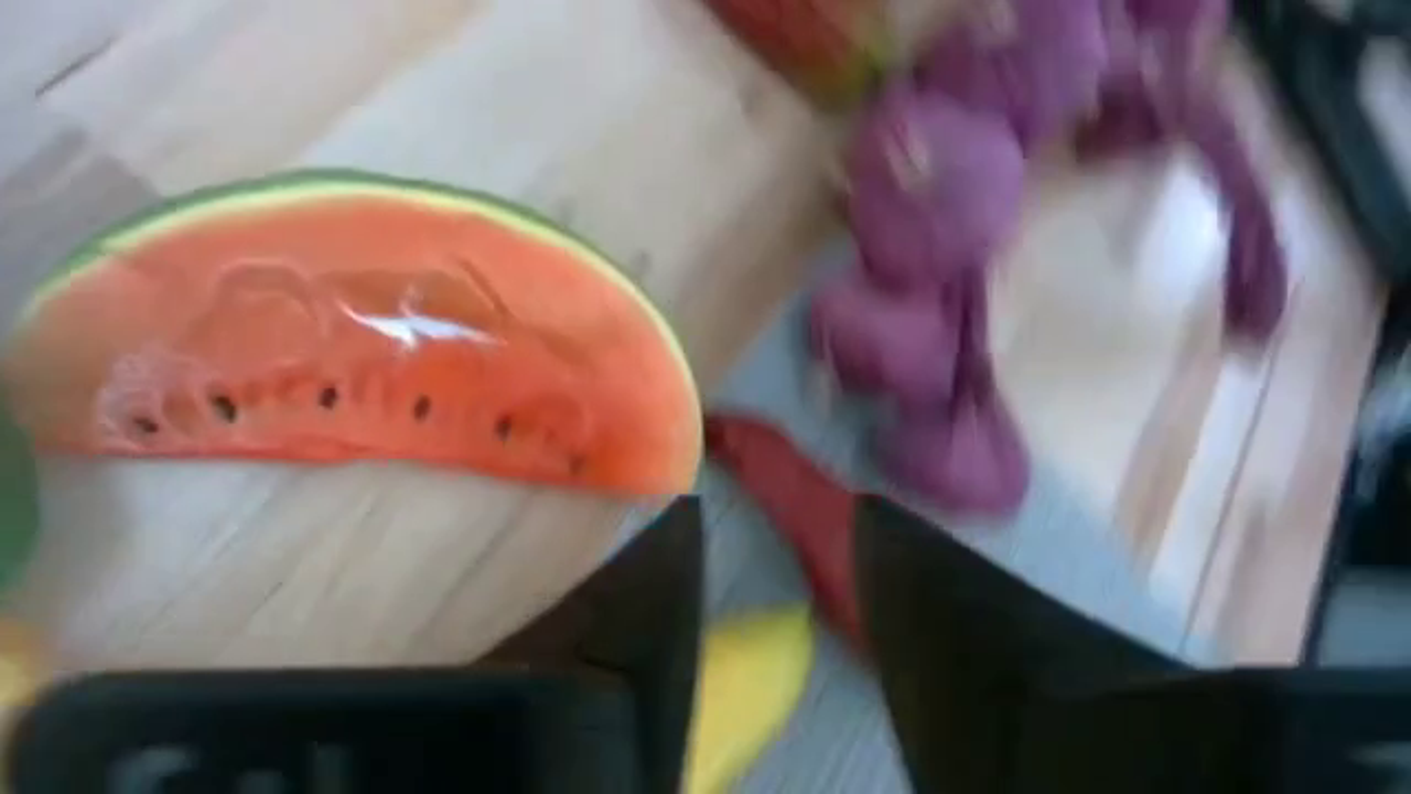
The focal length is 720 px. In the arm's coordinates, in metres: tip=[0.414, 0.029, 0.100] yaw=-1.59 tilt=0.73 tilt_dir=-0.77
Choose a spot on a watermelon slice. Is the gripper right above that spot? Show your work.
Watermelon slice: pixel (353, 331)
Going straight down, the gripper lands at: (557, 524)
Offset right in the image ~ -0.055 m
Offset up in the image ~ 0.041 m
Image right, in the arm's axes = (cos(yaw), sin(yaw)) = (cos(-1.59), sin(-1.59)) = (-0.019, -1.000)
Image up, in the arm's axes = (-sin(yaw), cos(yaw)) = (1.000, -0.019)
Move = offset right * image right + offset up * image up = -0.055 * (-0.019, -1.000) + 0.041 * (1.000, -0.019) = (0.042, 0.054) m
New position = tip + move = (0.414, 0.029) + (0.042, 0.054) = (0.456, 0.083) m
Length of the move = sqrt(0.042**2 + 0.054**2) = 0.068 m
Lined up (within 0.02 m)? 0.068 >= 0.02, so no
